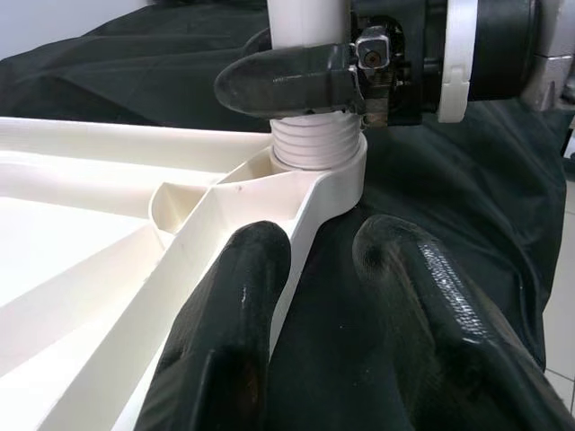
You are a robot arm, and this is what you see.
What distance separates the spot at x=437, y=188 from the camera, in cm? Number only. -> 22.8
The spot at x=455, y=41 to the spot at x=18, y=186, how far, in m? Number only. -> 0.279
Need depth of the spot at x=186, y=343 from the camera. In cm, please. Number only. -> 6.1
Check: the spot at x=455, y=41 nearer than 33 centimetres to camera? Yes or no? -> Yes.
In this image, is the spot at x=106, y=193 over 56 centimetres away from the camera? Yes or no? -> No.
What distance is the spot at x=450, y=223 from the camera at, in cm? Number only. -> 21.5
